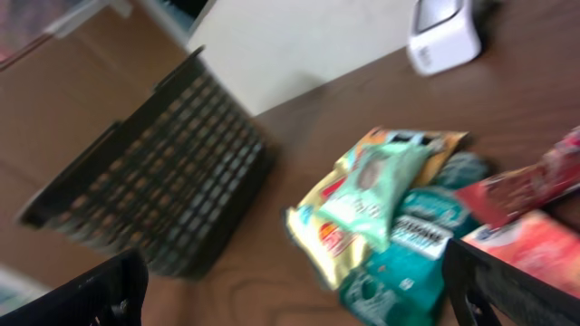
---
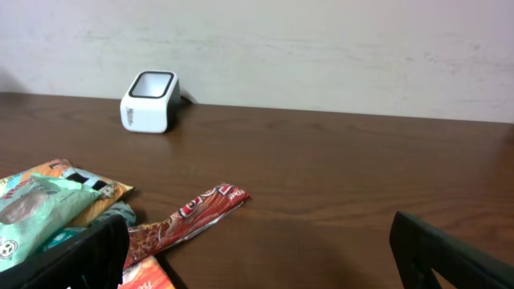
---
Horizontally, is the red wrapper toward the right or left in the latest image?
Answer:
left
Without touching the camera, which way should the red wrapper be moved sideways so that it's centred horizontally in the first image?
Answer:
left
